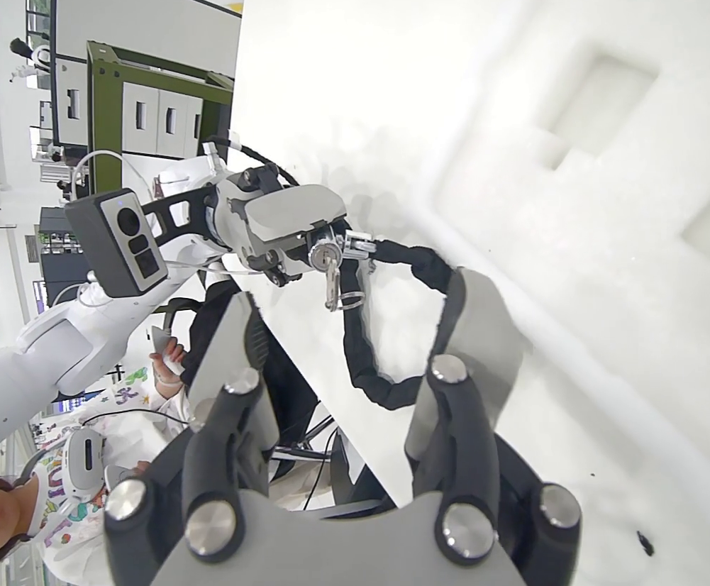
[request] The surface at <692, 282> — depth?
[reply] The camera is 13.4 centimetres from the surface at <692, 282>.
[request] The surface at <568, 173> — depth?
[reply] The camera is 16.6 centimetres from the surface at <568, 173>.
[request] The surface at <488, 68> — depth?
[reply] The camera is 18.7 centimetres from the surface at <488, 68>.
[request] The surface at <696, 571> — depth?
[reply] The camera is 16.2 centimetres from the surface at <696, 571>.
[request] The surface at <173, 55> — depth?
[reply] The camera is 145.9 centimetres from the surface at <173, 55>.
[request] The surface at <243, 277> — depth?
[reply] The camera is 59.8 centimetres from the surface at <243, 277>.
